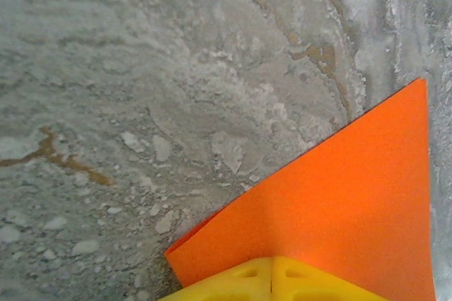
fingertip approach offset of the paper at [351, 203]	19 mm
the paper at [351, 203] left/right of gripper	right
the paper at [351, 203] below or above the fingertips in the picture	above
